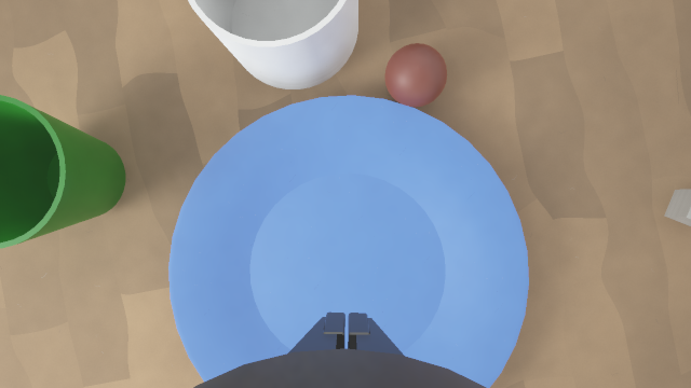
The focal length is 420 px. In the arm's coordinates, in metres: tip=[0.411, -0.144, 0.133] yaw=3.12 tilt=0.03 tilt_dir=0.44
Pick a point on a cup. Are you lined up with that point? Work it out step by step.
Cup: pixel (39, 171)
Where the gripper would land: (352, 268)
Offset right in the image ~ -0.217 m
Offset up in the image ~ 0.063 m
Image right, in the arm's axes = (cos(yaw), sin(yaw)) = (cos(3.12), sin(3.12)) = (-1.000, 0.022)
Image up, in the arm's axes = (-sin(yaw), cos(yaw)) = (-0.022, -1.000)
Move = offset right * image right + offset up * image up = -0.217 * (-1.000, 0.022) + 0.063 * (-0.022, -1.000) = (0.216, -0.068) m
Target = tip + move = (0.411, -0.144) + (0.216, -0.068) = (0.627, -0.212) m
Length of the move = sqrt(0.216**2 + (-0.068)**2) = 0.226 m
Lined up (within 0.02 m)? 0.226 >= 0.02, so no
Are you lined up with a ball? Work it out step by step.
Ball: pixel (416, 74)
Where the gripper would land: (352, 268)
Offset right in the image ~ 0.036 m
Offset up in the image ~ 0.124 m
Image right, in the arm's axes = (cos(yaw), sin(yaw)) = (cos(3.12), sin(3.12)) = (-1.000, 0.022)
Image up, in the arm's axes = (-sin(yaw), cos(yaw)) = (-0.022, -1.000)
Move = offset right * image right + offset up * image up = 0.036 * (-1.000, 0.022) + 0.124 * (-0.022, -1.000) = (-0.039, -0.123) m
Target = tip + move = (0.411, -0.144) + (-0.039, -0.123) = (0.372, -0.267) m
Length of the move = sqrt((-0.039)**2 + (-0.123)**2) = 0.129 m
Lined up (within 0.02 m)? 0.129 >= 0.02, so no
